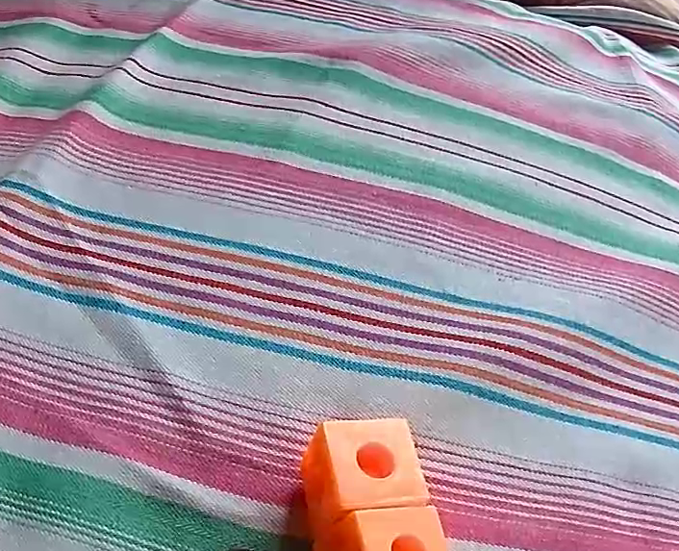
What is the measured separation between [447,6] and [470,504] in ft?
0.90

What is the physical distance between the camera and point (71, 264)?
15.6cm

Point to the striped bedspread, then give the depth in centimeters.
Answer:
(272, 240), 17.3 centimeters

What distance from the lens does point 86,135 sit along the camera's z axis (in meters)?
0.19

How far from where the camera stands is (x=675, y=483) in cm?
14.2

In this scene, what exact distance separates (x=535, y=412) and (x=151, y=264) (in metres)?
0.11

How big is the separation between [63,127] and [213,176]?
6.1 cm

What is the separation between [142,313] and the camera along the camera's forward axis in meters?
0.15

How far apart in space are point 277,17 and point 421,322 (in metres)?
0.18

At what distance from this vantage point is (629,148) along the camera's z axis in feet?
0.81

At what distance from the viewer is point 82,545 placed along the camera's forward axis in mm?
108

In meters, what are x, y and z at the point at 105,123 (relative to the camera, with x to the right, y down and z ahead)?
(-0.083, -0.058, 0.197)

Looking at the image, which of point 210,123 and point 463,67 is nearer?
point 210,123

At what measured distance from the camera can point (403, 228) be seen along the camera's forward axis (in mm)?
186

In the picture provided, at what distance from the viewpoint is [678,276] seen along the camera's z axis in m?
0.20

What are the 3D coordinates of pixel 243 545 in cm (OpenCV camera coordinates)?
(-2.1, 5.7, 11.6)

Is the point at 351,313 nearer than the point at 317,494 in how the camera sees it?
No

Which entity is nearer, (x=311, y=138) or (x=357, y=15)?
(x=311, y=138)
